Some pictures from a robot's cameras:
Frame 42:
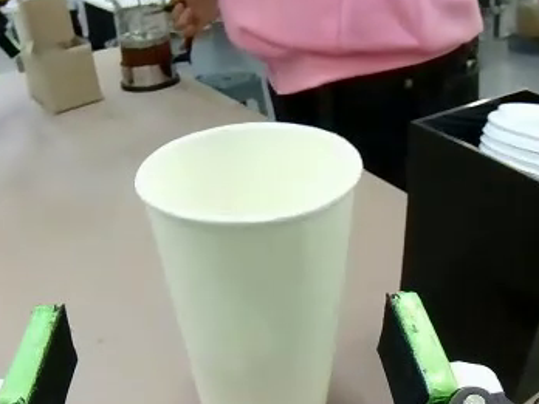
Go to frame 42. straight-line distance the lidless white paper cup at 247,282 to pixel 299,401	8.1 cm
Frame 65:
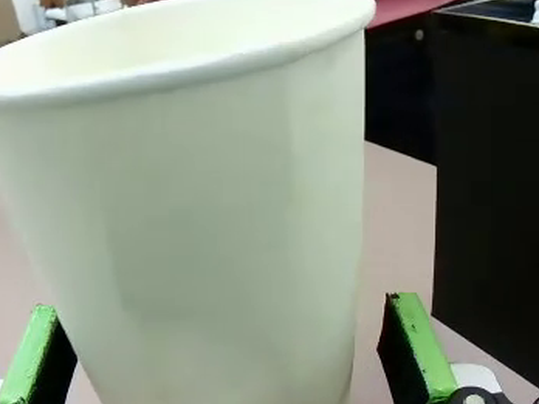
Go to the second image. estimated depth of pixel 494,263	21.5 cm
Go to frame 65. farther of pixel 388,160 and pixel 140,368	pixel 388,160
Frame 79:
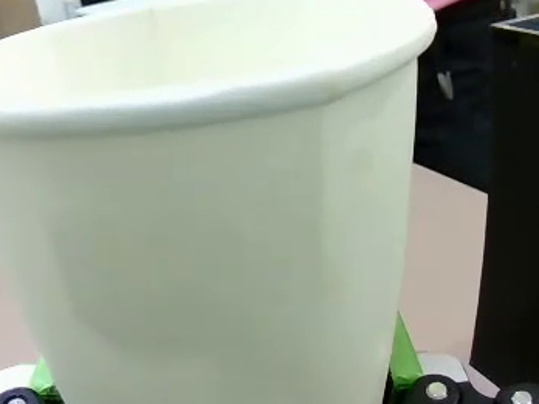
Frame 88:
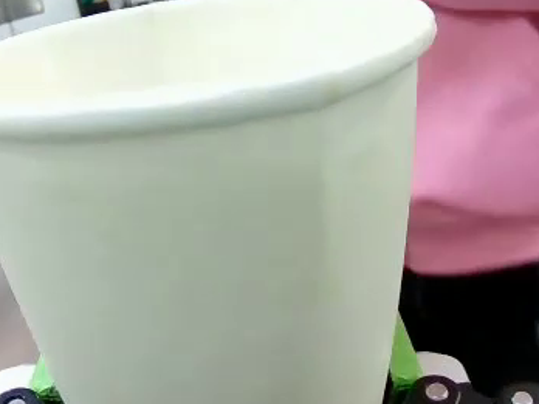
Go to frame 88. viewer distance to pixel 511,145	37.6 cm
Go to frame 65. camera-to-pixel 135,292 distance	8.6 cm
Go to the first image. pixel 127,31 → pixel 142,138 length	26.1 cm
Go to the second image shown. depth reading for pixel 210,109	7.0 cm
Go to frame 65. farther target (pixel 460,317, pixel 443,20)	pixel 460,317
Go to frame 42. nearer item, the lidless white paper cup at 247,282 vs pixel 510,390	the lidless white paper cup at 247,282
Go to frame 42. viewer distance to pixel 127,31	84.7 cm
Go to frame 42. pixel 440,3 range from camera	61.7 cm
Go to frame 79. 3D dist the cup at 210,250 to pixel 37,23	78.3 cm
